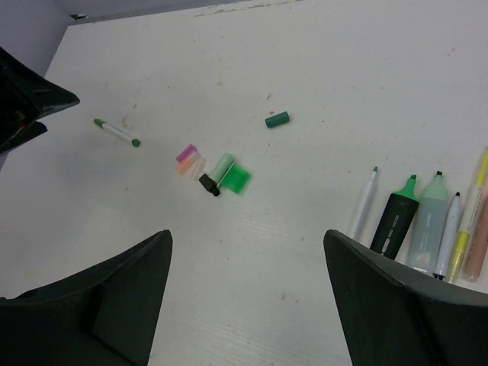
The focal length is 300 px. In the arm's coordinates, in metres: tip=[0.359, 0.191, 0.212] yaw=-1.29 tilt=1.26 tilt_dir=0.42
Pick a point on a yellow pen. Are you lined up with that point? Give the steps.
Yellow pen: pixel (471, 213)
Going straight down, the gripper lands at: (319, 263)
Offset right in the picture ≈ 0.146 m
Offset up in the picture ≈ 0.039 m
Picture right, in the arm's axes = (cos(yaw), sin(yaw)) = (cos(-1.29), sin(-1.29)) = (0.277, -0.961)
Picture up, in the arm's axes = (-sin(yaw), cos(yaw)) = (0.961, 0.277)
Move = offset right × picture right + offset up × picture up = 0.146 × (0.277, -0.961) + 0.039 × (0.961, 0.277) = (0.078, -0.130) m
Target = tip + move = (0.359, 0.191) + (0.078, -0.130) = (0.437, 0.061) m
Length of the move = √(0.078² + (-0.130)²) = 0.152 m
Lined up (within 0.02 m)? 0.152 ≥ 0.02, so no
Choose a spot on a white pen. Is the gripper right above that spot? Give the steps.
White pen: pixel (356, 224)
Going straight down, the gripper lands at: (319, 263)
Offset right in the picture ≈ 0.042 m
Offset up in the picture ≈ 0.038 m
Picture right, in the arm's axes = (cos(yaw), sin(yaw)) = (cos(-1.29), sin(-1.29)) = (0.277, -0.961)
Picture up, in the arm's axes = (-sin(yaw), cos(yaw)) = (0.961, 0.277)
Move = offset right × picture right + offset up × picture up = 0.042 × (0.277, -0.961) + 0.038 × (0.961, 0.277) = (0.048, -0.030) m
Target = tip + move = (0.359, 0.191) + (0.048, -0.030) = (0.407, 0.161) m
Length of the move = √(0.048² + (-0.030)²) = 0.057 m
Lined up (within 0.02 m)? 0.057 ≥ 0.02, so no
